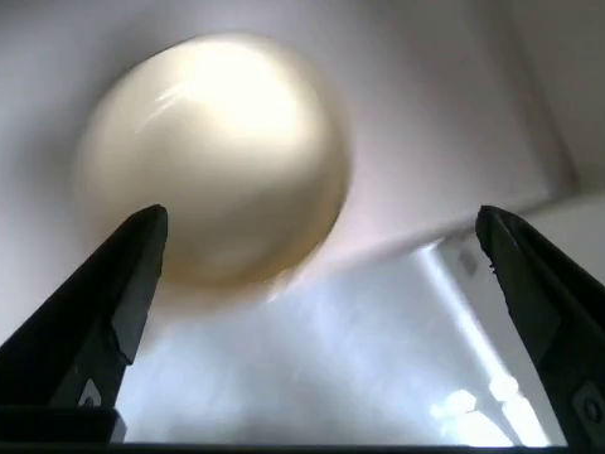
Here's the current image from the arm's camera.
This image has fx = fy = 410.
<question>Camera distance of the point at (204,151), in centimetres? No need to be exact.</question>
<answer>approx. 25 cm</answer>
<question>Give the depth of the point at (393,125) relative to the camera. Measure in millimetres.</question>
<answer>approx. 241 mm</answer>
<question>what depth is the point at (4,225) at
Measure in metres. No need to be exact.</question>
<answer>approx. 0.26 m</answer>
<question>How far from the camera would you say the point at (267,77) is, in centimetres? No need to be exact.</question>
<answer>approx. 26 cm</answer>
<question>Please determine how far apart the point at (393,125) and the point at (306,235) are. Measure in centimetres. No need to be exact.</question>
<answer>approx. 8 cm</answer>
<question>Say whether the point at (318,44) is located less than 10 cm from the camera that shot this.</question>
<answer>no</answer>
